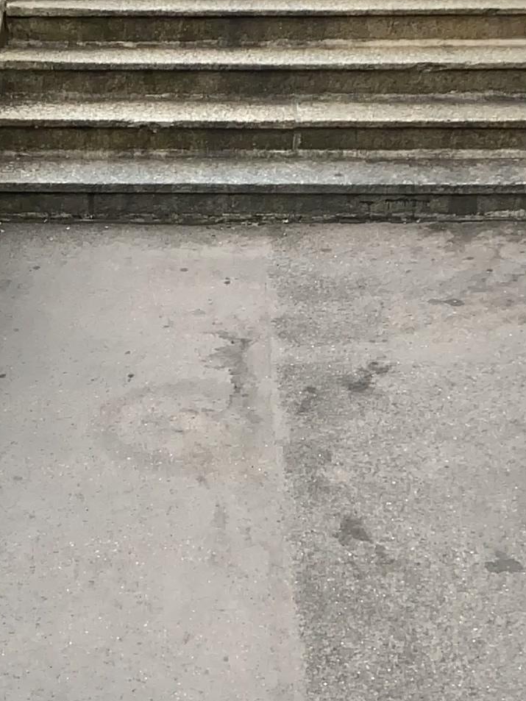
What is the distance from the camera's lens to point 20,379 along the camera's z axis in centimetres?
341

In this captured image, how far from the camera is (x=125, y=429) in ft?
10.4

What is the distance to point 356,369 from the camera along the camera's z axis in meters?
3.49

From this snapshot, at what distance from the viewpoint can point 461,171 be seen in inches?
193

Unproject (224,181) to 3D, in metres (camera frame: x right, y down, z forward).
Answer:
(-0.16, -0.69, 4.79)

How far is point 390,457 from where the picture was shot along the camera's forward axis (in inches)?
119

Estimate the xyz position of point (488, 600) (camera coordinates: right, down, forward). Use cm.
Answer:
(48, 53, 250)

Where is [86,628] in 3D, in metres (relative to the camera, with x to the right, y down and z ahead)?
(-0.36, 0.57, 2.40)

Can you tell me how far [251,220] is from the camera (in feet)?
15.3

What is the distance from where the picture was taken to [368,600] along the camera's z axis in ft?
8.20

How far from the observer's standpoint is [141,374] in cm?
346

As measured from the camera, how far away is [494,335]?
12.1 feet
